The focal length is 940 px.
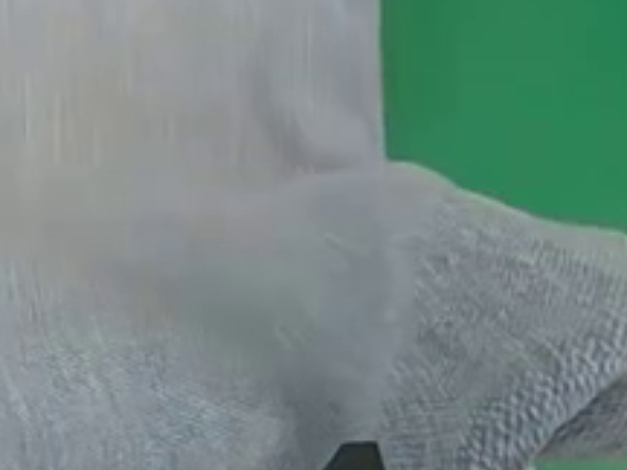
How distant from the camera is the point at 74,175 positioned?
241 millimetres

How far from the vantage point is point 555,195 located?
319 mm

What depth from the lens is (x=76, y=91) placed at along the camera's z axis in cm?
25.0

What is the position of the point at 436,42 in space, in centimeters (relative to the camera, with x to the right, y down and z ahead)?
(4.0, -6.3, 32.0)

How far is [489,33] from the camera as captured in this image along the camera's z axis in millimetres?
323

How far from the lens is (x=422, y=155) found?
31.4cm

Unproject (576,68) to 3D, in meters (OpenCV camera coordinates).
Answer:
(0.088, -0.055, 0.326)

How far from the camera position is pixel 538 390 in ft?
0.333

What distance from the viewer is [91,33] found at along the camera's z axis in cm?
25.5

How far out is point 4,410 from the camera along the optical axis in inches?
8.02

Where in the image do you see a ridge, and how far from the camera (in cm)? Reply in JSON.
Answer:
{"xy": [619, 361], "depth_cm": 10.6}
